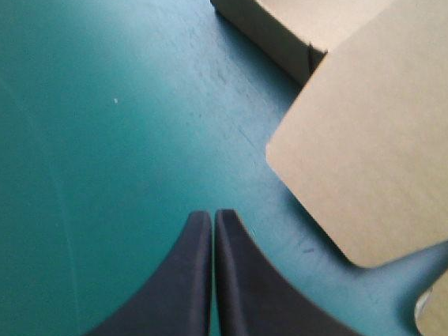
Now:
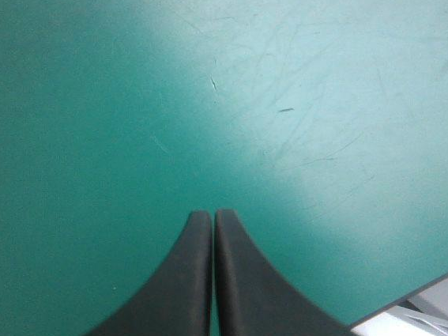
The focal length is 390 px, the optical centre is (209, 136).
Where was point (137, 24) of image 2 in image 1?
[197, 189]
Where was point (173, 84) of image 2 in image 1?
hidden
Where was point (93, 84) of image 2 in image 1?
[167, 233]
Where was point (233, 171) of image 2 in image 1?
hidden
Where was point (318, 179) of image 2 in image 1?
[336, 305]
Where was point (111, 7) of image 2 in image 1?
[178, 178]
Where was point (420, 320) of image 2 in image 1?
out of view
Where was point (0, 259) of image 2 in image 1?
out of view
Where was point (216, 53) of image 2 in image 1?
[254, 209]
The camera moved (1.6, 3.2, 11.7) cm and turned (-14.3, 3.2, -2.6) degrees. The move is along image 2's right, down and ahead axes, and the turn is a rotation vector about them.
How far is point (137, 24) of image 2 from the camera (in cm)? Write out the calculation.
In image 1: (197, 189)
Lens distortion: small
With the camera's turn undone = (197, 189) rotated by (14.3, -3.2, 2.6) degrees = (175, 90)
Disparity in y = 90 − 24 = 66 px
Pixels from centre = 90 − 136 = -46 px
Depth = (focal length × move down − pixels from centre × move ahead) ÷ disparity = (390 × 3.2 − (-46) × 11.7) ÷ 66 = (1248 − (-538.2)) ÷ 66 = 1786.2 ÷ 66 = 27.1 cm
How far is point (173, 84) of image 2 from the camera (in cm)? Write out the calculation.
In image 1: hidden, so can't triangulate
Depth ≈ 25.8 cm
